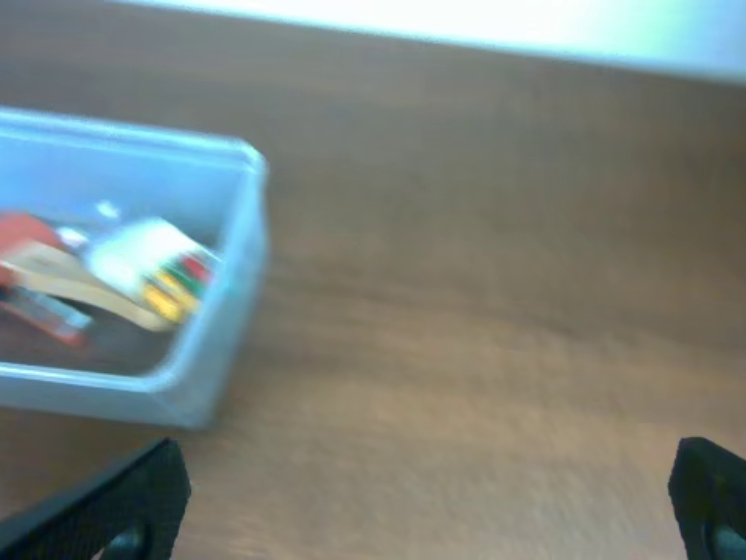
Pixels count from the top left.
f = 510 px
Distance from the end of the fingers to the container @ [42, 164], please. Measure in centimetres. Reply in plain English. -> The container @ [42, 164] lies roughly 42.4 cm from the fingertips.
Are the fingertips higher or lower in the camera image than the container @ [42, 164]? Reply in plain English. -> The fingertips are lower in the camera image.
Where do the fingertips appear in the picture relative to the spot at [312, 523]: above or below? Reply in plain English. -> The fingertips appear above the spot at [312, 523] in the picture.
